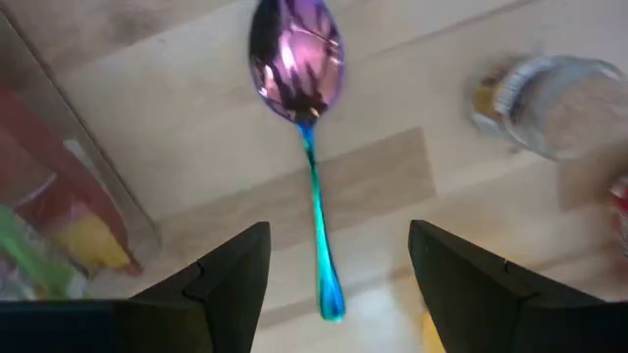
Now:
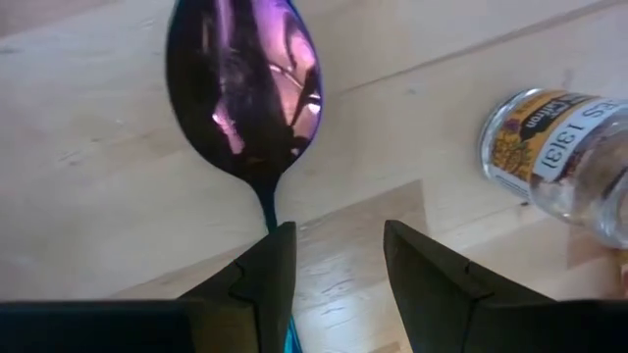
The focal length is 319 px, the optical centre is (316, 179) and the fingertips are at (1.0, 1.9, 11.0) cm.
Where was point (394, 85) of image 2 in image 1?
[397, 55]
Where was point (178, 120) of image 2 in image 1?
[253, 79]
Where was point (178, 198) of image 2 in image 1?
[250, 136]
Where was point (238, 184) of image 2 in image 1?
[289, 127]
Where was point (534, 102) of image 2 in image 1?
[504, 64]
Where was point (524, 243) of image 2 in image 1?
[515, 186]
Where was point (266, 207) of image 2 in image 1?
[307, 143]
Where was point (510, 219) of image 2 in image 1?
[500, 163]
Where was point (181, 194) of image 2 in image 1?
[252, 133]
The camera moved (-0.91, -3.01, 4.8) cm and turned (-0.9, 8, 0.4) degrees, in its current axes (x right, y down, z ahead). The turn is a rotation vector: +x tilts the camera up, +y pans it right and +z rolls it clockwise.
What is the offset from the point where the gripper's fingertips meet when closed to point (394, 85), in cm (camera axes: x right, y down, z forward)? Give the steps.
Match in image 1: (397, 55)
Lens distortion: small
Without the rotation = (397, 55) rotated by (0.9, -8, -0.4) degrees = (350, 52)
Parallax in x = 350 - 394 = -44 px
Pixels from centre = 350 - 316 = 34 px
Depth = (focal length * move right - pixels from centre * move ahead) / parallax = (319 * (-0.91) - 34 * 4.8) / (-44) = (-290.29 - 163.2) / (-44) = -453.49 / (-44) = 10.3 cm
Right of the camera = (x - centre x) * depth / focal length = (394 - 316) * 10.3 / 319 = 2.5 cm
Down from the camera = (y - centre y) * depth / focal length = (85 - 179) * 10.3 / 319 = -3.0 cm
From the fingertips = (right, down, depth) - fingertips = (2.5, -3.0, 10.3) - (1.0, 1.9, 11.0) = (1.5, -4.9, -0.7) cm
Between the fingers? no
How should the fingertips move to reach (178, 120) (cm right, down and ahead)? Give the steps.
Match in image 1: (253, 79)
Lens distortion: small
Without the rotation = (253, 79) rotated by (0.9, -8, -0.4) degrees = (204, 70)
Parallax in y = 70 - 120 = -50 px
Pixels from centre = 70 - 179 = -109 px
Depth = (focal length * move down - pixels from centre * move ahead) / parallax = (319 * (-3.01) - (-109) * 4.8) / (-50) = (-960.19 - (-523.2)) / (-50) = -436.99 / (-50) = 8.7 cm
Right of the camera = (x - centre x) * depth / focal length = (178 - 316) * 8.7 / 319 = -3.8 cm
Down from the camera = (y - centre y) * depth / focal length = (120 - 179) * 8.7 / 319 = -1.6 cm
From the fingertips = (right, down, depth) - fingertips = (-3.8, -1.6, 8.7) - (1.0, 1.9, 11.0) = (-4.8, -3.5, -2.3) cm
Between the fingers? no
